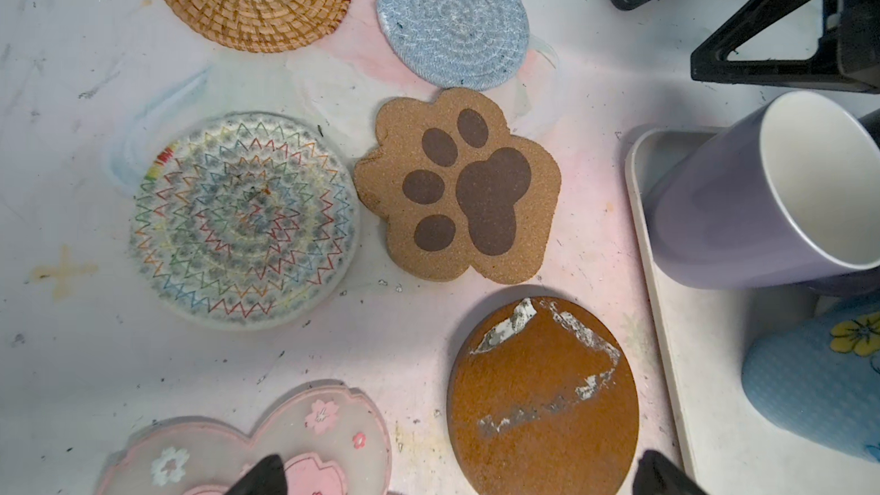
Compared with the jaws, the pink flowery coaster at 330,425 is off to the left.
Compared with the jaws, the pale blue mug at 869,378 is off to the right.
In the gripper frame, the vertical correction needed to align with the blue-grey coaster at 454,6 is 0.11m up.
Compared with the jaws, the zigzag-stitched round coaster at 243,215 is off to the left.
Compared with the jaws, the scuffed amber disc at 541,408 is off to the right.
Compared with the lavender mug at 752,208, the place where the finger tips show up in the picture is lower.
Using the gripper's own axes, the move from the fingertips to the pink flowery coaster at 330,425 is 0.06m to the left, 0.06m down and 0.07m forward.
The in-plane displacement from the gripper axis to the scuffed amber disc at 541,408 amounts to 0.05m to the right and 0.07m down.
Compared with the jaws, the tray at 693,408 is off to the right.
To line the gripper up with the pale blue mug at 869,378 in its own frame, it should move 0.19m to the right and 0.04m down.
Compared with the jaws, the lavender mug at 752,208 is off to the right.
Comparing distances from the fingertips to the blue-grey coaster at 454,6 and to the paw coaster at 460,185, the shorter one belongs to the paw coaster.
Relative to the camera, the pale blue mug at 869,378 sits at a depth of 0.18m.
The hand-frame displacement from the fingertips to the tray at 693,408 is 0.15m to the right, 0.10m down and 0.11m forward.
